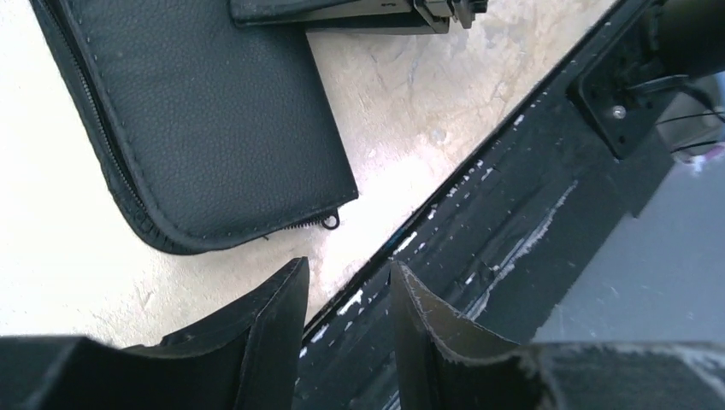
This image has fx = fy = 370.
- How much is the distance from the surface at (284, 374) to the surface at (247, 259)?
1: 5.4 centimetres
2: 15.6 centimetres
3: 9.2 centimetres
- 3
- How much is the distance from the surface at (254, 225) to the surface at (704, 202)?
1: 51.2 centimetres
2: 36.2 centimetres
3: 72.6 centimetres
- 2
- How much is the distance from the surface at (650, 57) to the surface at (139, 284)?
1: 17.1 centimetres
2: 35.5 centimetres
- 2
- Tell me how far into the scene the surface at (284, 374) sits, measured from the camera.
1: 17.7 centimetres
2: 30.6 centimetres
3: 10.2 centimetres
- 3
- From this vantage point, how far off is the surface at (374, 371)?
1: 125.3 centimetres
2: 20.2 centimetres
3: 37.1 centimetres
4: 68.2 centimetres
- 2
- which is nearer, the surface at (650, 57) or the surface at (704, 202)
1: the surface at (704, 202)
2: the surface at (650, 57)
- 2
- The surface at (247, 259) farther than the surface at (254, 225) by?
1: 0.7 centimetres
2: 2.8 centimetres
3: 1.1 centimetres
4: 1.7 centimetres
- 2
